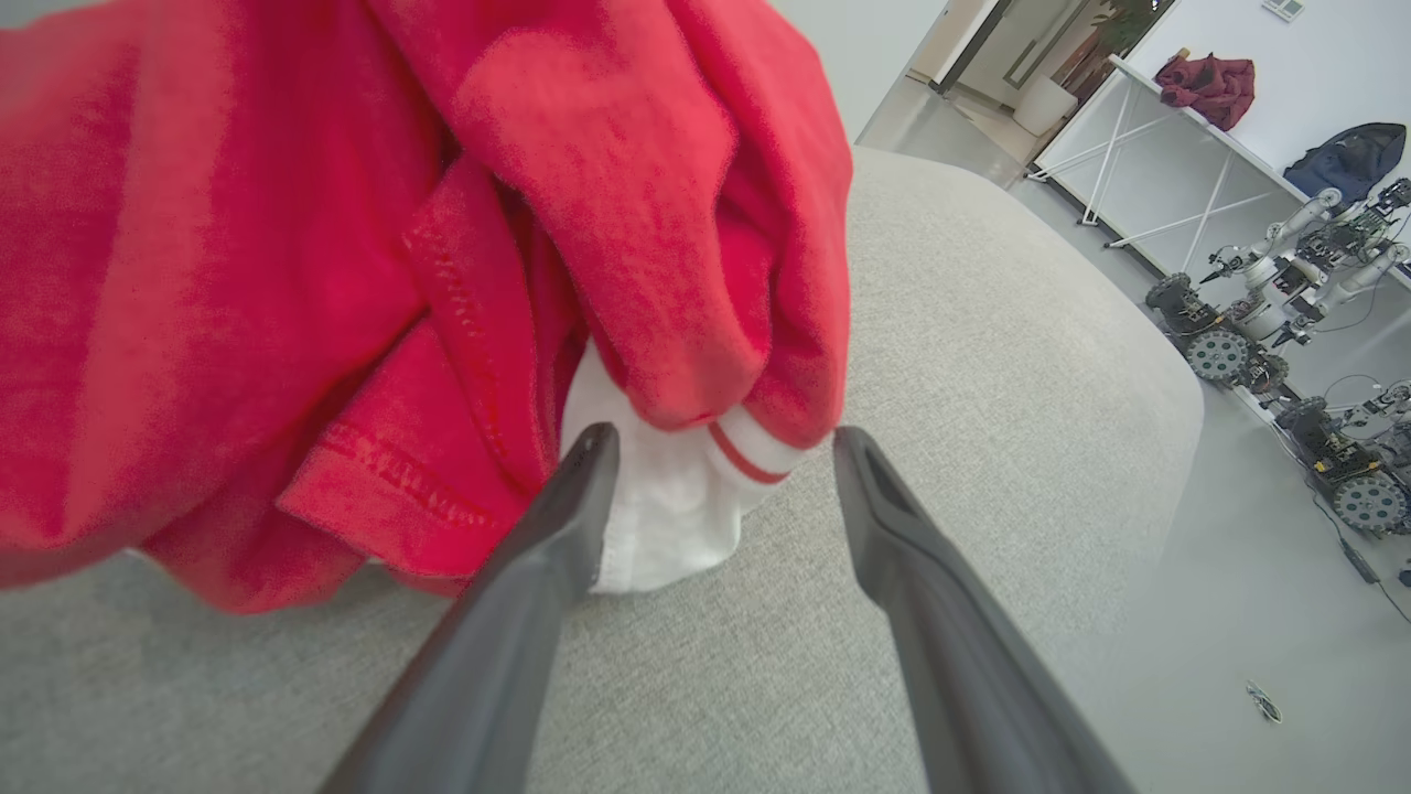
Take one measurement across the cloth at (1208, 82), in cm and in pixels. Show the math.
Real size ≈ 41.8 cm
Endpoints: (1168, 63), (1251, 102)
Apparent size = sqrt((1251 - 1168)^2 + (102 - 63)^2) = 92 px
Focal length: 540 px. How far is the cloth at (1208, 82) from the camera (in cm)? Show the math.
Depth = focal length * real size / apparent size = 540 * 41.8 / 92 = 245.3 cm
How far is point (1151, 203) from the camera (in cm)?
283.1
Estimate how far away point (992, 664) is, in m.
0.061
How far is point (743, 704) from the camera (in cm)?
16.0
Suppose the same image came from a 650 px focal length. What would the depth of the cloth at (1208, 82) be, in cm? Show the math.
Depth = focal length * real size / apparent size = 650 * 41.8 / 92 = 295.3 cm
